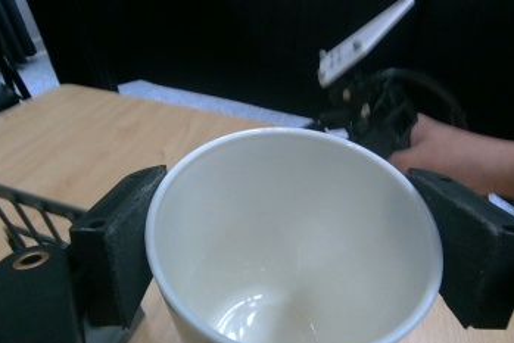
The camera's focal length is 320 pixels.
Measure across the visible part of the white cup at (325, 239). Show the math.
Real size ≈ 7.3 cm
Opposite edges: (145, 239), (439, 239)
Size in the image = 439 − 145 = 294 px
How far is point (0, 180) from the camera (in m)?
0.325
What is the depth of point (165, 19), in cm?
117.8
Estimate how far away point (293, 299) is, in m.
0.143
